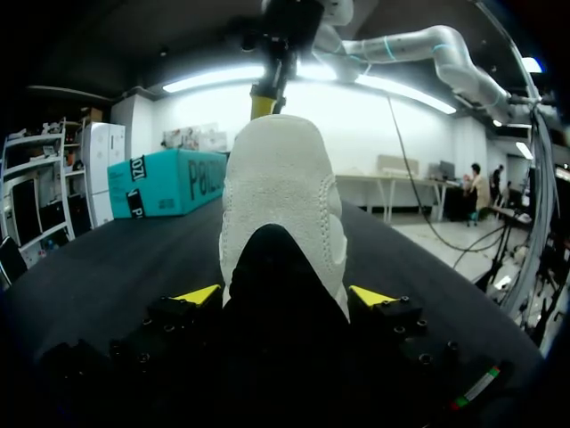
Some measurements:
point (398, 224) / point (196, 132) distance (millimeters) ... 3770
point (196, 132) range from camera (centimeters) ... 280
